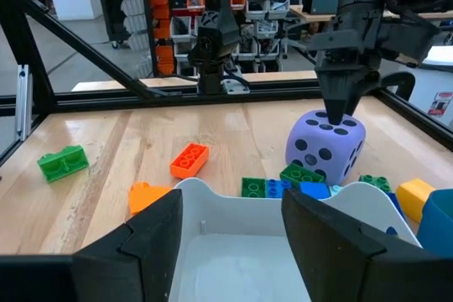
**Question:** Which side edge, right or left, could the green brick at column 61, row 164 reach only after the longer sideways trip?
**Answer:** right

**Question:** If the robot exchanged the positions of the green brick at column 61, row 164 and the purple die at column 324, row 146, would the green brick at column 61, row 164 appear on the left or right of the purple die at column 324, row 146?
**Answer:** right

